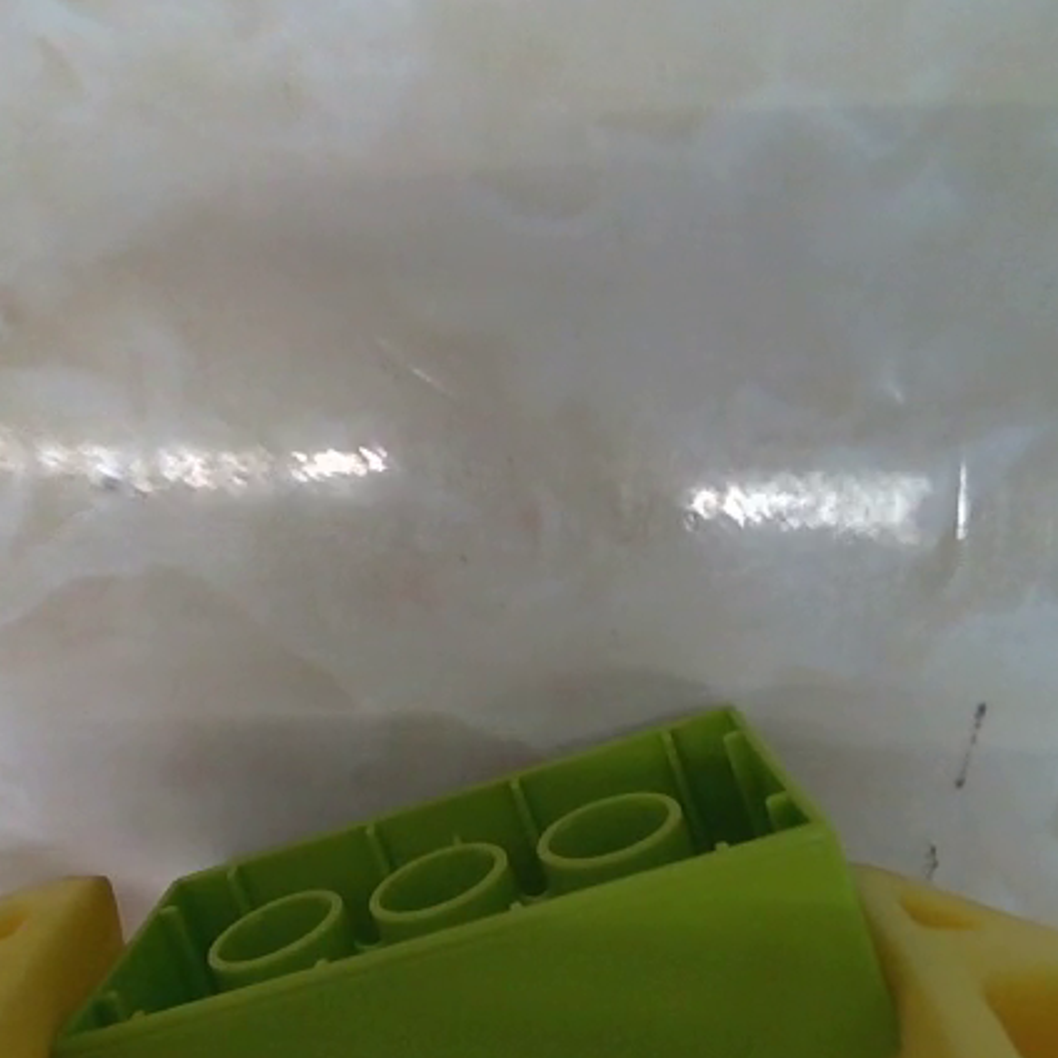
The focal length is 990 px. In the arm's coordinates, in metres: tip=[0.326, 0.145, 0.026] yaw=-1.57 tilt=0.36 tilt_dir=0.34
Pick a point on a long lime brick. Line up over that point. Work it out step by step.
Long lime brick: at (500, 964)
Where the gripper would land: (433, 932)
Error right in the image: about 0.007 m
Error up in the image: about 0.008 m, ignoring height (the point only appears below the landing spot because of the viewpoint)
Image right, in the arm's axes = (cos(yaw), sin(yaw)) = (cos(-1.57), sin(-1.57)) = (0.001, -1.000)
Image up, in the arm's axes = (-sin(yaw), cos(yaw)) = (1.000, 0.001)
Move = error right * image right + error up * image up = 0.007 * (0.001, -1.000) + 0.008 * (1.000, 0.001) = (0.008, -0.007) m
Goal = tip + move = (0.326, 0.145) + (0.008, -0.007) = (0.334, 0.138) m
Length of the move = sqrt(0.008^2 + (-0.007)^2) = 0.011 m
Lined up to begin with (within 0.02 m)? 0.011 < 0.02, so yes
